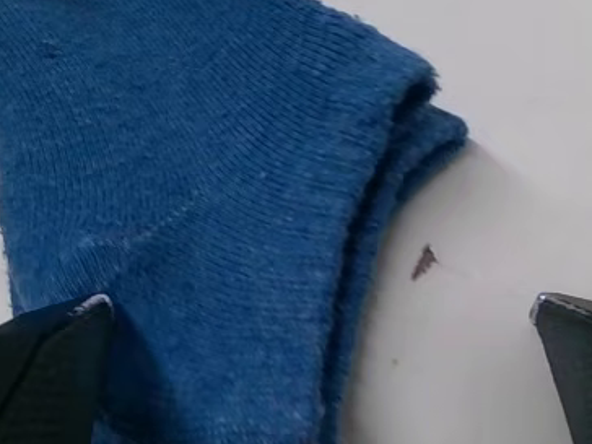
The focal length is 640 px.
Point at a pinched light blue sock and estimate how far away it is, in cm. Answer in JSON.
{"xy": [205, 142], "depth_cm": 11.5}
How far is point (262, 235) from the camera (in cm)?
10.3
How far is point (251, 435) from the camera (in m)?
0.09
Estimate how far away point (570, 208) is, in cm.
10.6
